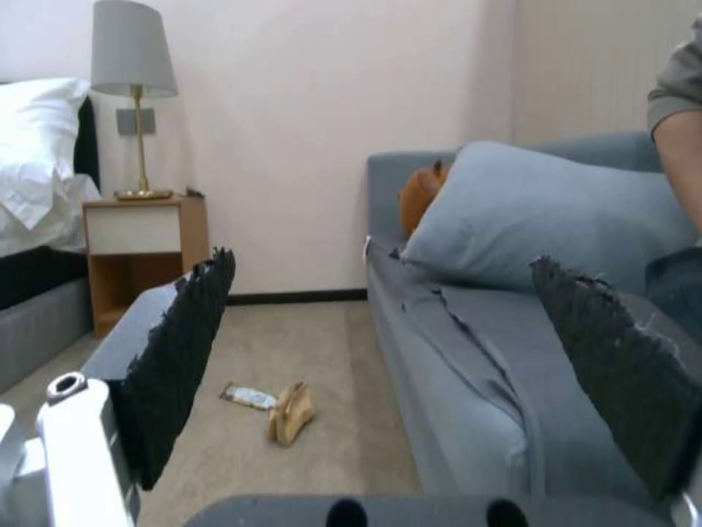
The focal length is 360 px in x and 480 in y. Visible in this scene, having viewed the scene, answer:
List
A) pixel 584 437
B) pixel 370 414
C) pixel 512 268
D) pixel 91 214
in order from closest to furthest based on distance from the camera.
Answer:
1. pixel 584 437
2. pixel 512 268
3. pixel 370 414
4. pixel 91 214

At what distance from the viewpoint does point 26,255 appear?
1.256m

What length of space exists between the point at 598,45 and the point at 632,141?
0.410 meters

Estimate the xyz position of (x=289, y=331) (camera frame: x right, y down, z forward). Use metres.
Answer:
(-0.274, 0.222, 1.574)

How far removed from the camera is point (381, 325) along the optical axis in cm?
118.7

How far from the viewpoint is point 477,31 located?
70.68 inches

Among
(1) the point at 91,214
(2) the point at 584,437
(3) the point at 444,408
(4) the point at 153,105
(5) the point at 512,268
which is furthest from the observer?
(4) the point at 153,105

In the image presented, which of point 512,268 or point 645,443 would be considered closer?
point 645,443

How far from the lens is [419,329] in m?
0.654

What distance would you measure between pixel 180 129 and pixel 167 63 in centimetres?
29.0

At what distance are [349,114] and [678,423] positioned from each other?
1.843 m

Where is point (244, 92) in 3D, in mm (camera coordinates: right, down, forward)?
(-535, -643, 1768)

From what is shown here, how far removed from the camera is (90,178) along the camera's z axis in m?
1.682

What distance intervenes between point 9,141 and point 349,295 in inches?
59.55

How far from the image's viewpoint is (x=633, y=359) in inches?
3.17

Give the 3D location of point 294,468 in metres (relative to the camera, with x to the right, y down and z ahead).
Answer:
(-0.136, 0.360, 0.838)

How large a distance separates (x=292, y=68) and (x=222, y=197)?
1.973 ft

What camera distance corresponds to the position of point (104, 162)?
5.738ft

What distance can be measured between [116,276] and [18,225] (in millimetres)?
500

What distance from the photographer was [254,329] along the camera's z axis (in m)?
1.593

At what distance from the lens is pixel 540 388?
43.1 centimetres

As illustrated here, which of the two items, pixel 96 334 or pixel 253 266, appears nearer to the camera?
pixel 96 334

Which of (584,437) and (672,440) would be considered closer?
(672,440)
